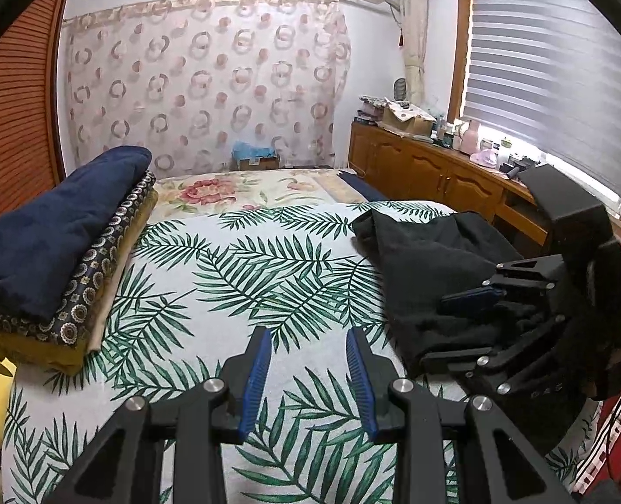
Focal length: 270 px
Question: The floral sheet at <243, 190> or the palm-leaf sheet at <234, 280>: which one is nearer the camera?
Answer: the palm-leaf sheet

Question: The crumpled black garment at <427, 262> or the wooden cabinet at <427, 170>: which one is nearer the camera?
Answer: the crumpled black garment

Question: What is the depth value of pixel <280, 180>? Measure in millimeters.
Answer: approximately 1329 mm

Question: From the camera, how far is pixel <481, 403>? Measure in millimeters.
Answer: approximately 62 mm

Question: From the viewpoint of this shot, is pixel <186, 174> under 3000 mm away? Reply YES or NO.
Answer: YES

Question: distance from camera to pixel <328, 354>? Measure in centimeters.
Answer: approximately 19.0 cm

